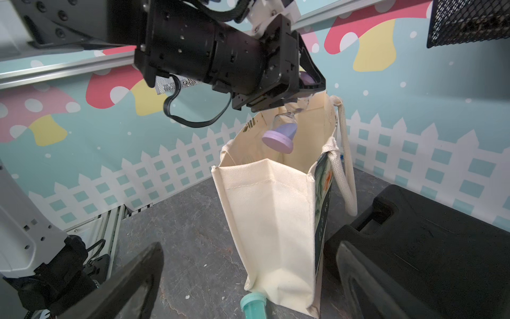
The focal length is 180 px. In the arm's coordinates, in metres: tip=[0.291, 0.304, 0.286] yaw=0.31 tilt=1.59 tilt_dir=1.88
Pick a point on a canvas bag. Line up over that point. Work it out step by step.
Canvas bag: at (265, 214)
Spot straight below the gripper: below the image
Error right in the image: about 0.003 m
Error up in the image: about 0.122 m
Image right, in the arm's axes = (cos(yaw), sin(yaw)) = (cos(0.31), sin(0.31)) = (0.952, 0.305)
Image up, in the arm's axes = (-sin(yaw), cos(yaw)) = (-0.305, 0.952)
Move = error right * image right + error up * image up = 0.003 * (0.952, 0.305) + 0.122 * (-0.305, 0.952) = (-0.034, 0.117) m
Goal = tip + move = (0.291, 0.304) + (-0.034, 0.117) = (0.257, 0.421) m
Distance to move = sqrt((-0.034)^2 + 0.117^2) = 0.122 m
Lined up before moving (within 0.02 m)? 0.122 >= 0.02, so no
